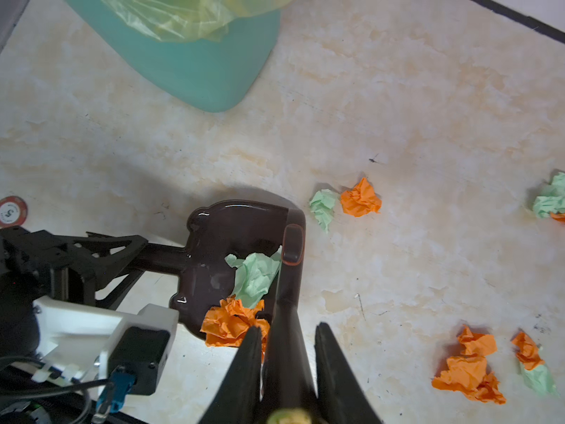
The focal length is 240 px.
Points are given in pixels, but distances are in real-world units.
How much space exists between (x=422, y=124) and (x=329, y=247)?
0.724ft

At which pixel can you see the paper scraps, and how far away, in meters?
(361,200), 0.326 meters

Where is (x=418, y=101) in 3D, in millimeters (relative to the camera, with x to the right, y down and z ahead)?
(205, -156, 346)

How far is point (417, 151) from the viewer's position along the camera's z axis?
34.2cm

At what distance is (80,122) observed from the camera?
13.02 inches

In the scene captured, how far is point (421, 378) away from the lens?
0.328 meters

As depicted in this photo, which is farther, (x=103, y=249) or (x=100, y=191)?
(x=100, y=191)

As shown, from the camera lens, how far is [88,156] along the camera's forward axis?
12.95 inches

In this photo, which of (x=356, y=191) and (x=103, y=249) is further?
(x=356, y=191)

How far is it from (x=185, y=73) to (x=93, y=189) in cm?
20.9

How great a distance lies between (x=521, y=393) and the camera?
33.1cm

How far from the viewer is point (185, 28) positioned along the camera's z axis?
0.488 ft

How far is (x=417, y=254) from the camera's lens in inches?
13.20

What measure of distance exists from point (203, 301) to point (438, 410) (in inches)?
13.41

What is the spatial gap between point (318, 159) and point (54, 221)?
1.192ft

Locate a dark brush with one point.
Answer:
(288, 286)

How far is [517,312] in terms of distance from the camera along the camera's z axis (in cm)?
33.6

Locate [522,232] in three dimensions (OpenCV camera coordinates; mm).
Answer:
(353, 28, 341)

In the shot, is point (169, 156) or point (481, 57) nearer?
point (169, 156)
